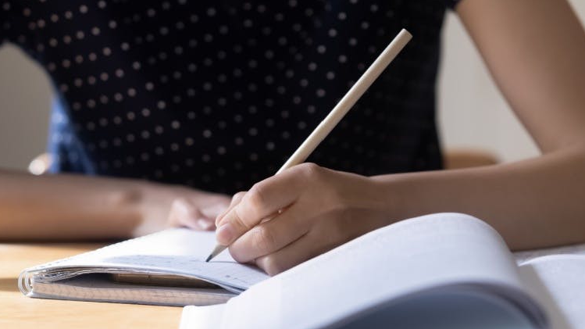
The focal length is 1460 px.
the pencil len ... 176 millimetres
breadth of the pencil ... 7 millimetres
